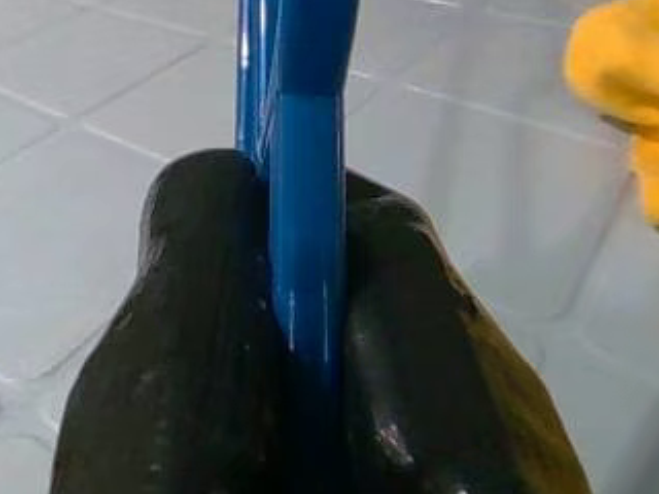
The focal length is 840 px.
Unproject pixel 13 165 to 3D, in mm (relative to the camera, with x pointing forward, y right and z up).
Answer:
(332, -130, 33)

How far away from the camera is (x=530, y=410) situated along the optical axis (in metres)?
0.066

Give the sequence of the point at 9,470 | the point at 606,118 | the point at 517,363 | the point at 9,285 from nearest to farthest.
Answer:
the point at 517,363, the point at 9,470, the point at 9,285, the point at 606,118

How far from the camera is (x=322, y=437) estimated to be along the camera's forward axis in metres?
0.069

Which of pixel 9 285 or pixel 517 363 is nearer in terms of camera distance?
pixel 517 363

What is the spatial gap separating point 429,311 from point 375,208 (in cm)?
1.5

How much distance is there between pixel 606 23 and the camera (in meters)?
0.311

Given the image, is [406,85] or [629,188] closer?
[629,188]

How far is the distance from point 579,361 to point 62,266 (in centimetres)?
15.9

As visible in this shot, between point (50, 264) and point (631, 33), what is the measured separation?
215mm

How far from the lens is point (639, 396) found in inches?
8.83

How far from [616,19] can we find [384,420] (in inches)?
11.16

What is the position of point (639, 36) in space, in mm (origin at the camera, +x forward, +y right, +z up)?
(298, 106, 73)

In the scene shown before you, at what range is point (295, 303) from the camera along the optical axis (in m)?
0.070

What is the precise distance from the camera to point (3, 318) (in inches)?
9.82

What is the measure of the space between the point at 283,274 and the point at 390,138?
277mm

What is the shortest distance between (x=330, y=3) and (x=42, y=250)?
23.5 cm

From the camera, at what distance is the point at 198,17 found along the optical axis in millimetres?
481

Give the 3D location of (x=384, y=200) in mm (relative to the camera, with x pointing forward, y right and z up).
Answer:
(83, 5, 5)

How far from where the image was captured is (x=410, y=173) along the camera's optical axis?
0.319m

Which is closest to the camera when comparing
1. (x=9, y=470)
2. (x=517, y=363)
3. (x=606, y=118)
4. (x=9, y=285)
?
(x=517, y=363)

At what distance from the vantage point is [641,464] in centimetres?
20.7

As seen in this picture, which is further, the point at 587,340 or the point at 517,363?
the point at 587,340
